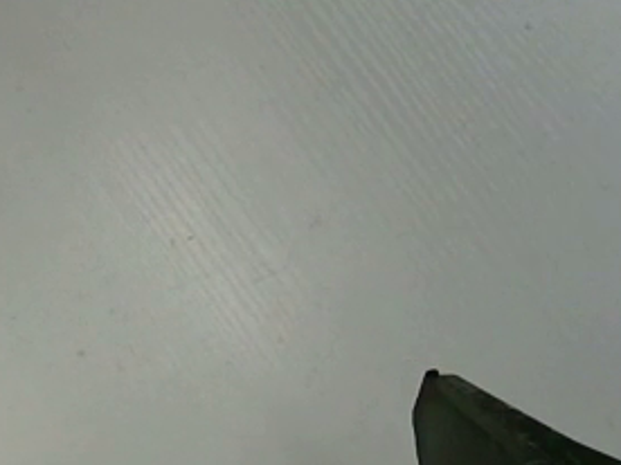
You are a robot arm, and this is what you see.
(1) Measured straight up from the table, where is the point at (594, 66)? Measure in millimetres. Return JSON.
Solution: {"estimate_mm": 0}
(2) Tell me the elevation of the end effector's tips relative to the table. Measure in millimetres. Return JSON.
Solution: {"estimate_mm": 180}
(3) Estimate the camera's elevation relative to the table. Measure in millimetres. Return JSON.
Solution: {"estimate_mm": 306}
